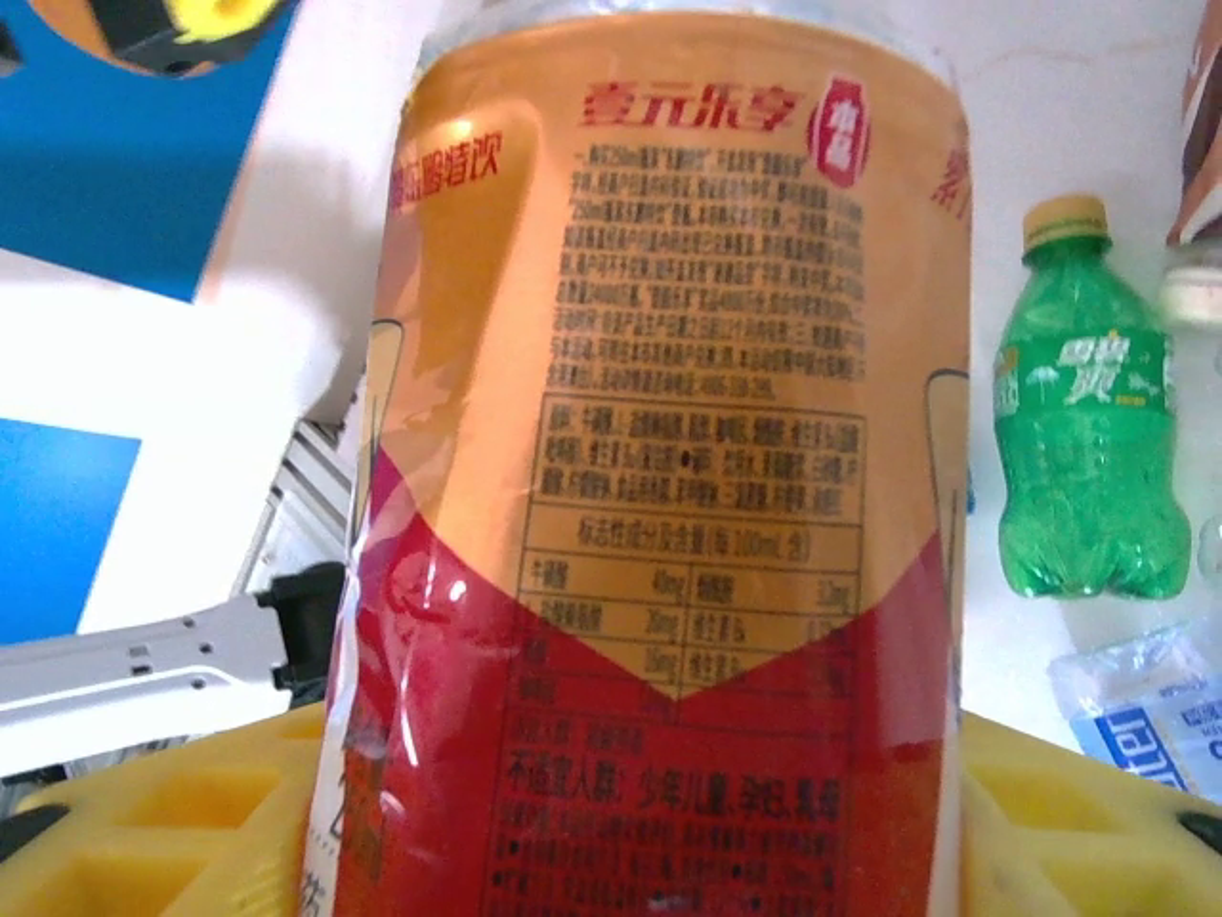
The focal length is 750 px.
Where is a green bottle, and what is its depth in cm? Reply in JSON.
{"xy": [1083, 400], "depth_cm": 27.1}
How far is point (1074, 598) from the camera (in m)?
0.285
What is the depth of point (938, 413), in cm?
6.2
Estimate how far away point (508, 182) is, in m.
0.062
